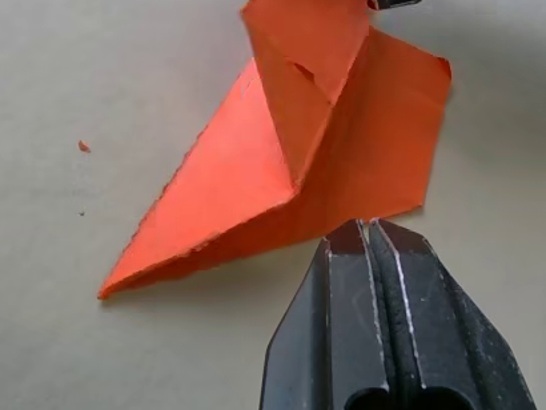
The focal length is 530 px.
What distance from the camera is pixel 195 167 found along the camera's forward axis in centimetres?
15.7

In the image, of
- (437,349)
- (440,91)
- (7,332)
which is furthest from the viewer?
(440,91)

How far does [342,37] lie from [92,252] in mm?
102

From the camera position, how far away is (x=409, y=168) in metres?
0.186

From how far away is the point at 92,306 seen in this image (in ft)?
0.433

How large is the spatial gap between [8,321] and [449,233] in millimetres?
133

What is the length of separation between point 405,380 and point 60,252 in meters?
0.103

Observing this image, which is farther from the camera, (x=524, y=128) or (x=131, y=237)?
(x=524, y=128)

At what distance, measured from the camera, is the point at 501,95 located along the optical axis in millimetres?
224

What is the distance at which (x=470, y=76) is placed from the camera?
22.4 centimetres

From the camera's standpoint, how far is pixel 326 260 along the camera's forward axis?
0.243 feet

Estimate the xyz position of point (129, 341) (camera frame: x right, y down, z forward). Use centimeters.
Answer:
(-3.4, 3.3, 13.0)

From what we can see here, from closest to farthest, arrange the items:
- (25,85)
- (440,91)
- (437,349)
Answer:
(437,349) < (25,85) < (440,91)

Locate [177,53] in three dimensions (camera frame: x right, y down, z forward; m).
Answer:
(-0.032, -0.051, 0.181)

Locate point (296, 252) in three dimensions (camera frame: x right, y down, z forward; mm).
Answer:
(7, 14, 154)

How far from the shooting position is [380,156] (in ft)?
0.604

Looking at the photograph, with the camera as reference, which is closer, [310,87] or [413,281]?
[413,281]

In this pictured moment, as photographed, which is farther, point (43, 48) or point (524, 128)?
point (524, 128)

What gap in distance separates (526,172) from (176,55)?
0.467 feet

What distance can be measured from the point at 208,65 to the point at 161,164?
0.147 ft

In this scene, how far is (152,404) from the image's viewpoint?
0.125 meters

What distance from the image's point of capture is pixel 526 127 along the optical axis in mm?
218
